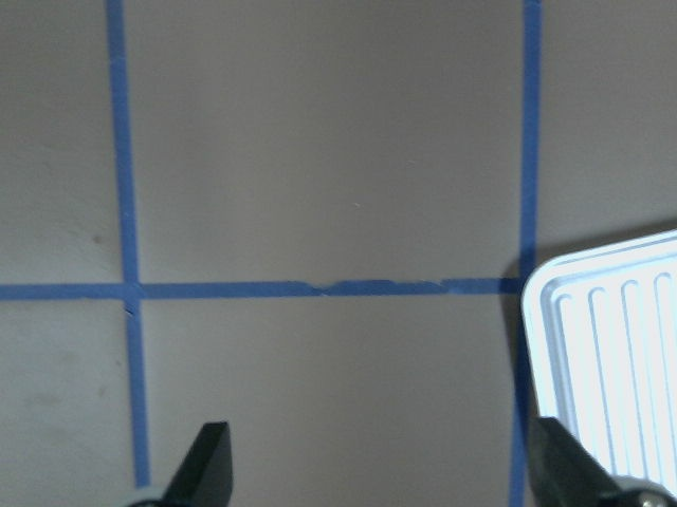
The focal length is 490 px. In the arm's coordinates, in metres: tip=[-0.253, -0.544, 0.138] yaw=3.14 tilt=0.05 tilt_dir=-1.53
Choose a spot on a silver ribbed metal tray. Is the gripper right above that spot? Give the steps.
Silver ribbed metal tray: pixel (598, 305)
Spot straight below the gripper: (361, 331)
Error right in the picture: about 0.145 m
Error up in the picture: about 0.013 m
Picture right, in the arm's axes = (cos(yaw), sin(yaw)) = (cos(3.14), sin(3.14)) = (-1.000, 0.002)
Picture up, in the arm's axes = (-sin(yaw), cos(yaw)) = (-0.002, -1.000)
Move = error right * picture right + error up * picture up = 0.145 * (-1.000, 0.002) + 0.013 * (-0.002, -1.000) = (-0.145, -0.013) m
Target = tip + move = (-0.253, -0.544) + (-0.145, -0.013) = (-0.398, -0.557) m
Distance to move = sqrt((-0.145)^2 + (-0.013)^2) = 0.146 m
Lined up (within 0.02 m)? 0.146 >= 0.02, so no
